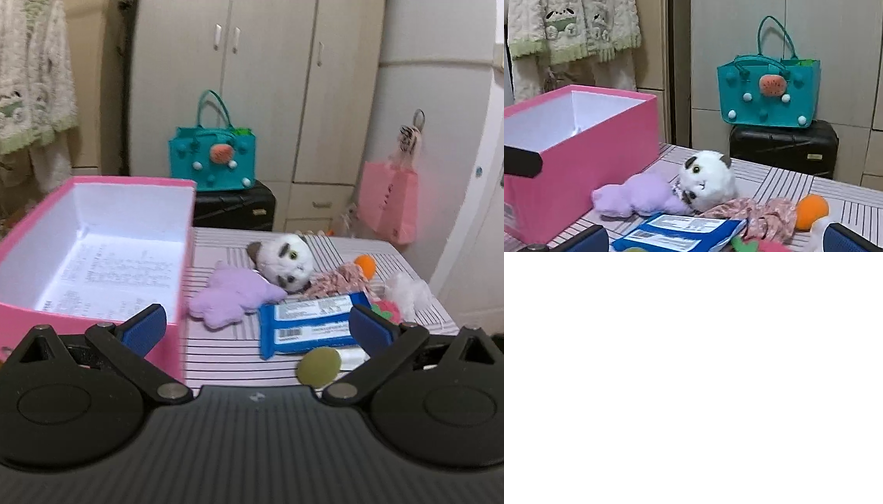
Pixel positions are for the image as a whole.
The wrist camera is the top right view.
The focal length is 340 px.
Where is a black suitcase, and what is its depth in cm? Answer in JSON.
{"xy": [783, 146], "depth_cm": 103.3}
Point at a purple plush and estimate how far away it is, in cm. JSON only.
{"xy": [636, 194], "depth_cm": 40.7}
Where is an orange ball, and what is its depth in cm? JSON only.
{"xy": [811, 210], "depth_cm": 38.6}
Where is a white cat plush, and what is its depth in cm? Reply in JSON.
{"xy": [708, 178], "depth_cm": 39.6}
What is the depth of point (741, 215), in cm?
34.7
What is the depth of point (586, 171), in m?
0.407
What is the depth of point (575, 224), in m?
0.397
